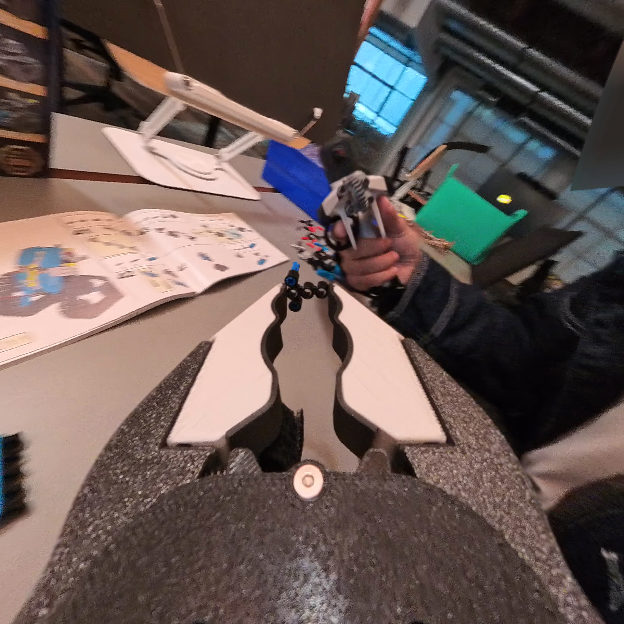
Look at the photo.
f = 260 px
**Question:** Of the surface at (x=113, y=20) and the surface at (x=525, y=15), which is a longer way from the camera? Reply in plain English.
**Answer:** Between the surface at (x=113, y=20) and the surface at (x=525, y=15), the greater distance from the camera belongs to the surface at (x=525, y=15).

**Question:** How far back from the lens is the surface at (x=248, y=9)? Reply in plain English.
**Answer:** From where the picture was taken, the surface at (x=248, y=9) is about 329 mm away.

**Question:** does the surface at (x=119, y=46) sit further than 600 mm away from the lens
Answer yes or no.
**Answer:** no

**Question:** In terms of depth, which comes first from the camera: the surface at (x=143, y=378) or the surface at (x=117, y=23)? Reply in plain English.
**Answer:** Between the surface at (x=143, y=378) and the surface at (x=117, y=23), the one more in the foreground is the surface at (x=143, y=378).

**Question:** Range to the surface at (x=564, y=134)? Reply in plain English.
**Answer:** The surface at (x=564, y=134) sits 4504 mm from the camera.

**Question:** How far does the surface at (x=248, y=9) sit from the surface at (x=117, y=23)? Reply in plain English.
**Answer:** The Euclidean distance from the surface at (x=117, y=23) to the surface at (x=248, y=9) measures 168 mm.

**Question:** Based on this photo, what's the distance between the surface at (x=119, y=46) and the surface at (x=525, y=15)? Reply in plain English.
**Answer:** Taking depth into account, the surface at (x=119, y=46) and the surface at (x=525, y=15) are 5917 mm apart.

